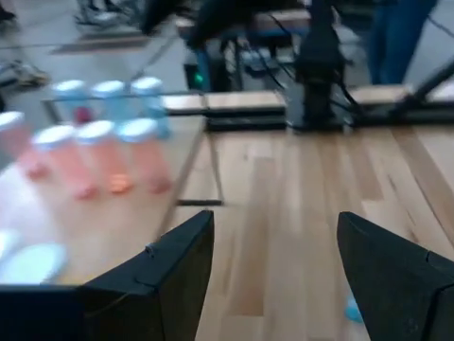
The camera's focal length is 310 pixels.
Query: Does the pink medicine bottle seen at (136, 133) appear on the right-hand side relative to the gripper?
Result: no
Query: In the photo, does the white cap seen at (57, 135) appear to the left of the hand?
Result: yes
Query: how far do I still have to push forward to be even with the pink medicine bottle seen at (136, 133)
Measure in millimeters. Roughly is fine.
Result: 135 mm
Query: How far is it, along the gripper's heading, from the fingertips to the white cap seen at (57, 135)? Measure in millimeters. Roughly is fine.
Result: 139 mm
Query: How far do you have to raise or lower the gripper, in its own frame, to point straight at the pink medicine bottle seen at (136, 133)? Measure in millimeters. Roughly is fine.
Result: 4 mm up
